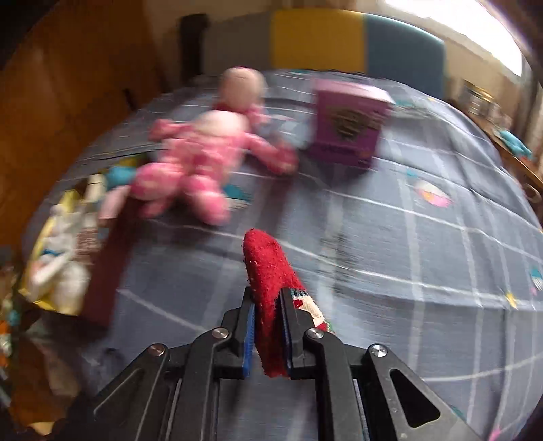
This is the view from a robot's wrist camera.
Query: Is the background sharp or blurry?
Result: blurry
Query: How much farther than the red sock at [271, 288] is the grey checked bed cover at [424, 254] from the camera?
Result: 3.3 inches
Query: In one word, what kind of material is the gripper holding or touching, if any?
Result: cloth
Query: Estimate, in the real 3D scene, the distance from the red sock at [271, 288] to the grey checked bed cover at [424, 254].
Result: 7.9 inches
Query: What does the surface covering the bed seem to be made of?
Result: woven fabric
